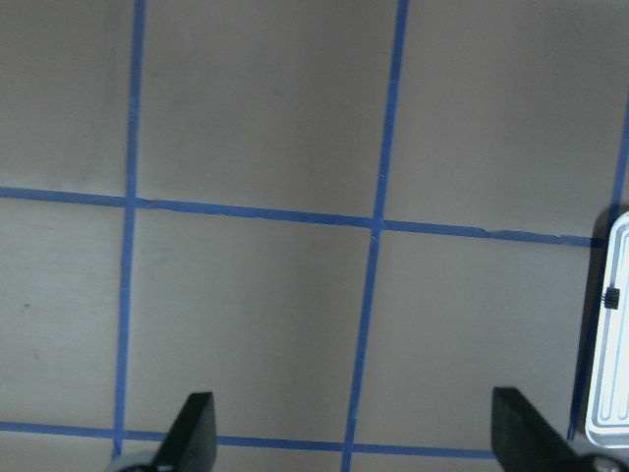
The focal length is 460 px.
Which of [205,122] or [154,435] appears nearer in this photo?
[205,122]

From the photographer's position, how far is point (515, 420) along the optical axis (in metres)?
0.128

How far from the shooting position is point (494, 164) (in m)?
0.447

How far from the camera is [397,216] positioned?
0.449m

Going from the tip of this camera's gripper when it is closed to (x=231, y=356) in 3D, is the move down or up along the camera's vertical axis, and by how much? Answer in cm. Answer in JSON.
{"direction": "down", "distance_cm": 6.4}

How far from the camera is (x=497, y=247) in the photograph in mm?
459

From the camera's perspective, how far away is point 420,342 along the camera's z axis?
1.543 feet

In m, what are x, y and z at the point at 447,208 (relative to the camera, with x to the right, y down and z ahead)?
(0.129, -0.027, 0.451)

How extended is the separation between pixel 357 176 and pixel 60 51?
29.4cm

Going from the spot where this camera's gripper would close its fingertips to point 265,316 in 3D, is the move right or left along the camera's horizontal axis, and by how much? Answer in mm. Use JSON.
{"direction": "left", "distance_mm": 63}

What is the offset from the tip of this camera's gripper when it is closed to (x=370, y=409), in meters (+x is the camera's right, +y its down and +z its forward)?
(0.044, 0.124, 0.318)

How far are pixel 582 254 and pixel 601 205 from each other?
0.173 ft

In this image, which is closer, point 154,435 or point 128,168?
point 128,168

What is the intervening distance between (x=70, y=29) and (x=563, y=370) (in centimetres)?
58.9

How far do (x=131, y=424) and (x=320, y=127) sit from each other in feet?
1.168

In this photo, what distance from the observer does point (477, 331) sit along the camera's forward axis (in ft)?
1.548

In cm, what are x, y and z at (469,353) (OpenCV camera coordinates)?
(15.9, 12.2, 47.5)

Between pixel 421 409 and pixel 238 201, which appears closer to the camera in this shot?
pixel 238 201

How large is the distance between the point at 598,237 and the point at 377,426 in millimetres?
298

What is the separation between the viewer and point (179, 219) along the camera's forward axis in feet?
1.441

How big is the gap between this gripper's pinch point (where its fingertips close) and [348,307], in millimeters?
302

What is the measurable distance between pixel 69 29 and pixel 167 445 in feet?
1.384

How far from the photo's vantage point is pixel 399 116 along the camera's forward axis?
17.11 inches

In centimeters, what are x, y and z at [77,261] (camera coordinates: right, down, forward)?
(-23.1, 2.4, 44.1)

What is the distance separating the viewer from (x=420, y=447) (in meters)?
0.488
